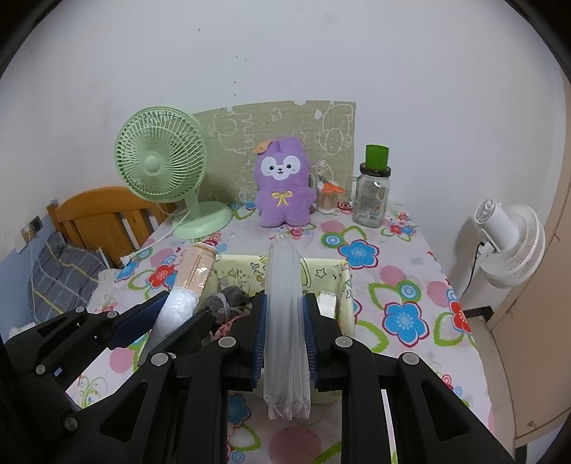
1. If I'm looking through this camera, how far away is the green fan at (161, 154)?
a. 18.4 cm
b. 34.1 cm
b. 34.1 cm
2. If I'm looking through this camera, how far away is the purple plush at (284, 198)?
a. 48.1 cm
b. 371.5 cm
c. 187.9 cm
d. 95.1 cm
a. 48.1 cm
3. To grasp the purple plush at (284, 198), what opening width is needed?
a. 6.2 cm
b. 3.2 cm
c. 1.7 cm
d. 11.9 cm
d. 11.9 cm
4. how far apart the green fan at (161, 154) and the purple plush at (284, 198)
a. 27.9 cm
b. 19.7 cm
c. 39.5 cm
a. 27.9 cm
